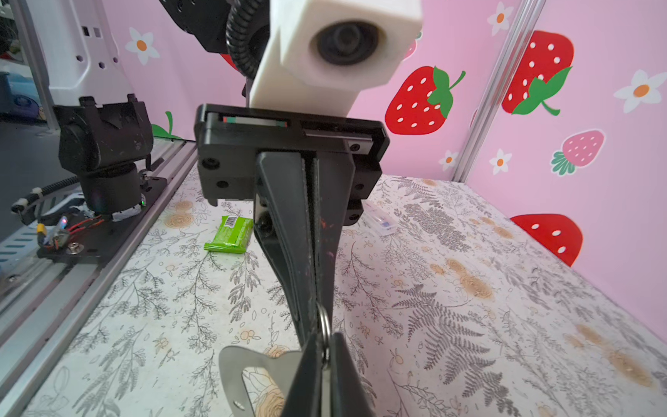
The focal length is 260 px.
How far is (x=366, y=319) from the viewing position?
0.31m

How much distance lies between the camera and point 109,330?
0.788 ft

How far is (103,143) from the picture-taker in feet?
0.95

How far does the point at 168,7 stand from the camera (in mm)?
170

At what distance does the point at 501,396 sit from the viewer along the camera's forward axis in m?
0.26

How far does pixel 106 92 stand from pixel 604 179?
0.78 meters

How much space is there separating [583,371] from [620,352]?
86mm

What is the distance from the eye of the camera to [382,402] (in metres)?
0.24

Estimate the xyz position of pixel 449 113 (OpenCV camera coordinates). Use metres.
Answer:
(0.322, -0.247, 0.723)

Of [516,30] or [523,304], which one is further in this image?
[516,30]

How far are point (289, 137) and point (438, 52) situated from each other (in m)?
0.68

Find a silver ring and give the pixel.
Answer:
[325,326]

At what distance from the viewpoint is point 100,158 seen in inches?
11.52

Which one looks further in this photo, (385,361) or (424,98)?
(424,98)

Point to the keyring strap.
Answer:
[232,370]

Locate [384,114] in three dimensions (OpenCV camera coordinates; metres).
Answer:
(0.135, -0.236, 0.693)

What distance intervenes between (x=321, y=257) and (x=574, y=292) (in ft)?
1.69

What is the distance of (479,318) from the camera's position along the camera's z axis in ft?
1.13

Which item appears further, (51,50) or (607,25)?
(607,25)
